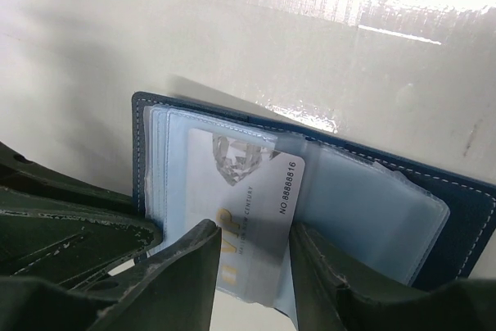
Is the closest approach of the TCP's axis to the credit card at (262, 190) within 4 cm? Yes
